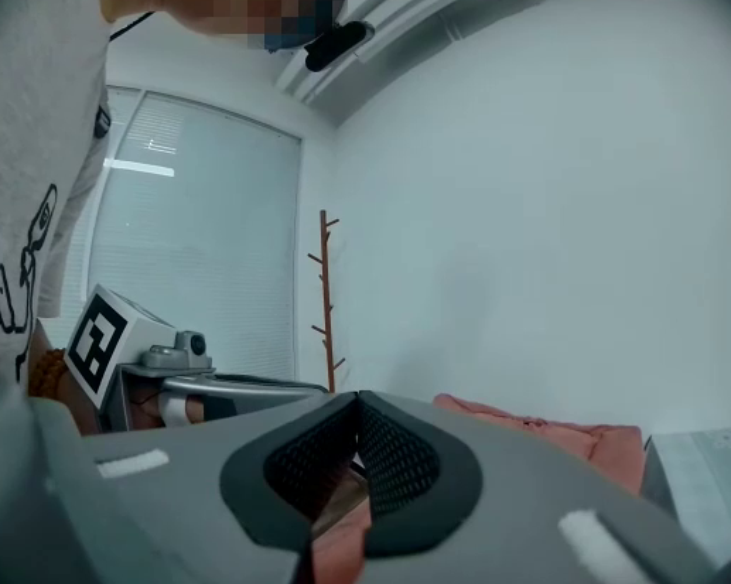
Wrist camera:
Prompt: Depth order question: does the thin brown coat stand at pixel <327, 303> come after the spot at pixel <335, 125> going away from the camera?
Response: no

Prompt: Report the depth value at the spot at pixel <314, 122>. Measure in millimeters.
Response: 1299 mm

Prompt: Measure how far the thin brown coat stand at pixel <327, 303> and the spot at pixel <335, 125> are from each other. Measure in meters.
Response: 1.420 m

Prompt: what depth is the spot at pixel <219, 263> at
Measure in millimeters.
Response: 944 mm

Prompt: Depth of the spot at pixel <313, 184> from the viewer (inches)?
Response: 51.0 in

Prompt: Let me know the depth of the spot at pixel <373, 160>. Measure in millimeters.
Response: 1135 mm

